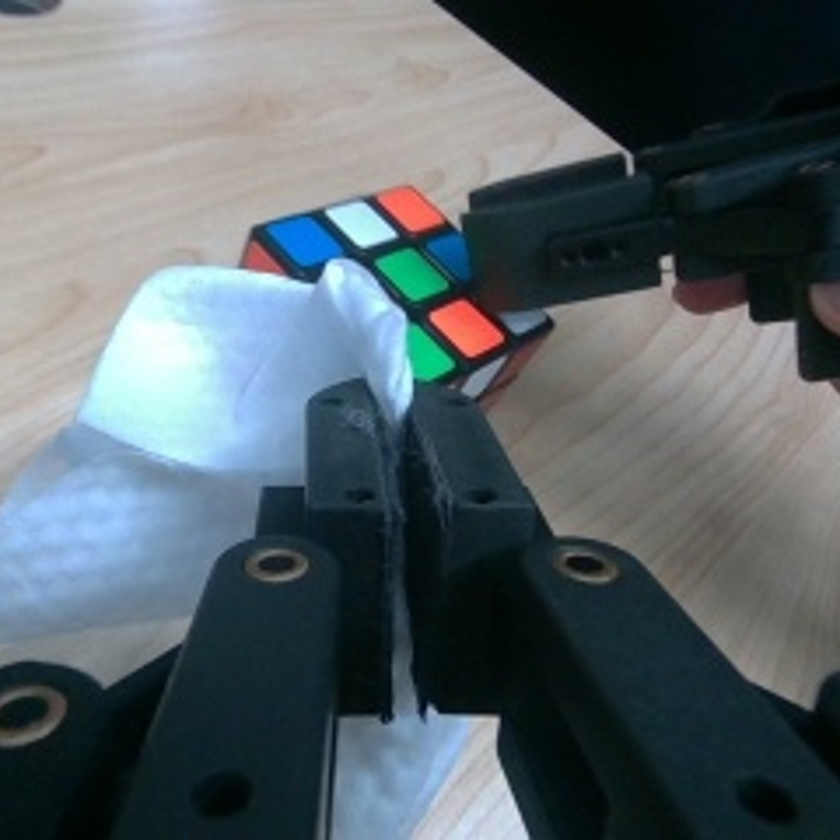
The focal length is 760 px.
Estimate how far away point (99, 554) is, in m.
0.115
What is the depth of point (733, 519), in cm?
24.9
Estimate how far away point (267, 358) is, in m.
0.100
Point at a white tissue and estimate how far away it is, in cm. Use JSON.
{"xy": [131, 498], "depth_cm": 11.0}
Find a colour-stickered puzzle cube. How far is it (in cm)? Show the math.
Position in the image: (470, 344)
Edges: (307, 214), (529, 355)
Apparent span = sqrt((529 - 307)**2 + (355 - 214)**2) = 263 px
Real span ~ 6.2 cm
Distance from the camera = focal length * real span / apparent span = 760 * 6.2 / 263 = 17.9 cm
